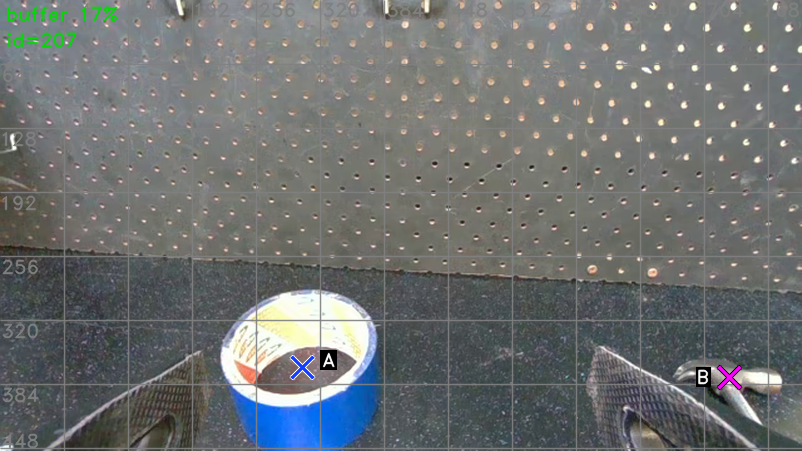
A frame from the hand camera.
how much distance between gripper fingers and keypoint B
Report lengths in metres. About 0.243 m from keypoint B.
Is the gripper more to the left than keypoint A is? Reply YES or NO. NO
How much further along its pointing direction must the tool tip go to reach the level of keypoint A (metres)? About 0.100 m, forward only.
